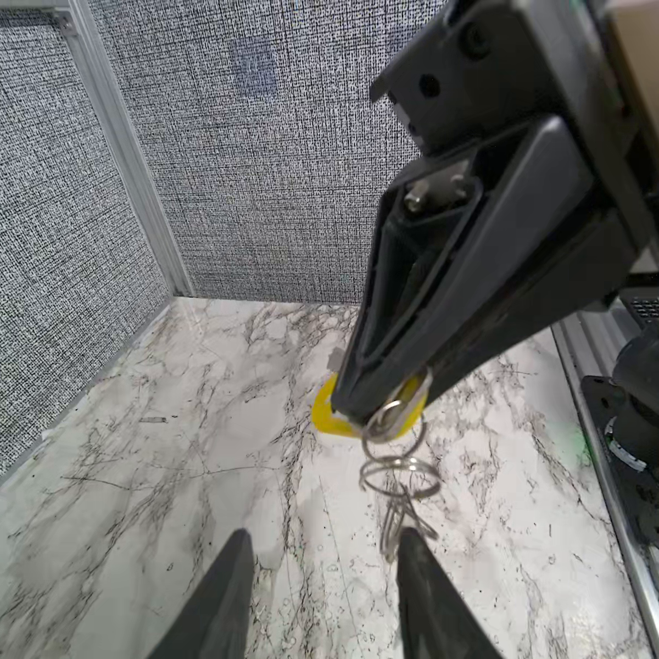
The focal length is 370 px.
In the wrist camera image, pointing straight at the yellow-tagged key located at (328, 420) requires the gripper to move up.
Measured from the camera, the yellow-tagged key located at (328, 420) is 5 inches away.
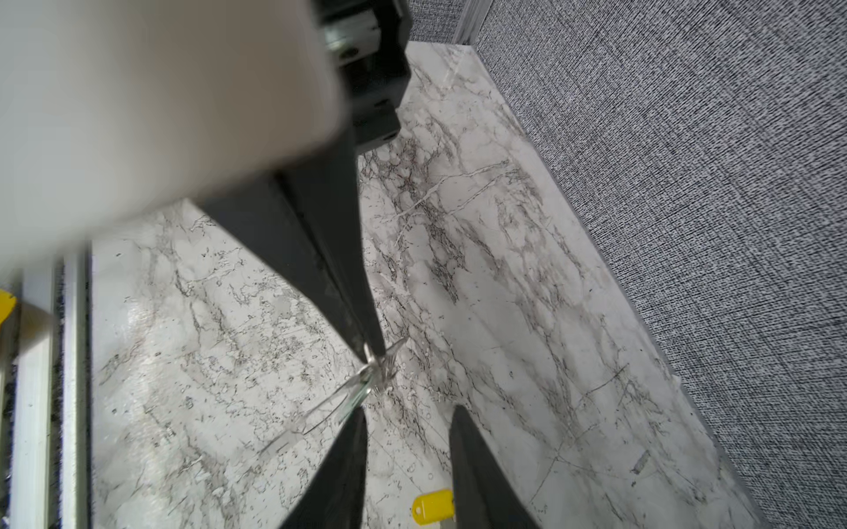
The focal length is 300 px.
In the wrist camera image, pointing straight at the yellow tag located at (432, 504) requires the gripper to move down.
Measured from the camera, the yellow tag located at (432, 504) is 12 inches away.
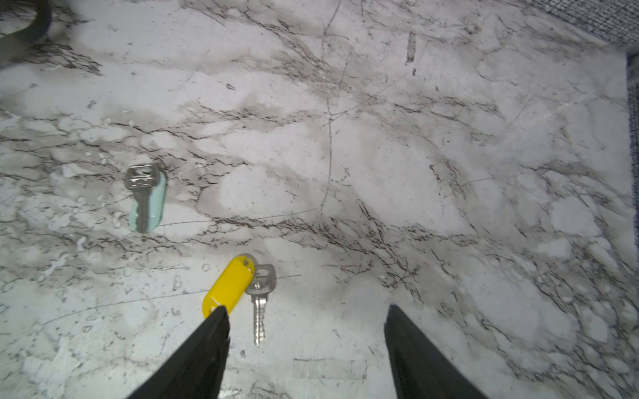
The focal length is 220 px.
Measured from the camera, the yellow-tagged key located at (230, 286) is 7 inches away.
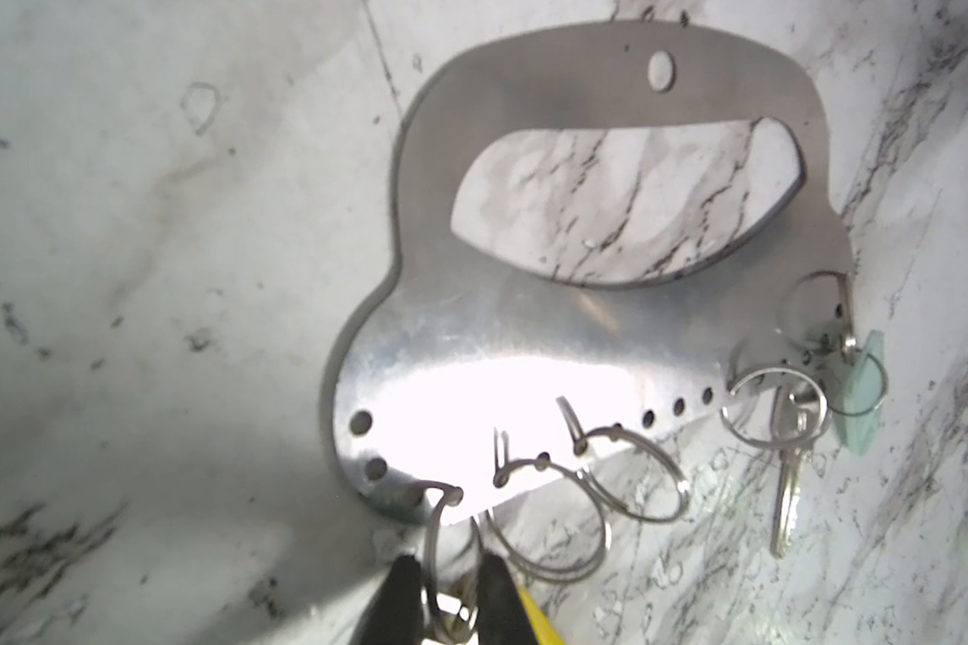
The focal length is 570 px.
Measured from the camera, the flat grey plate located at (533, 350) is 4 inches away.
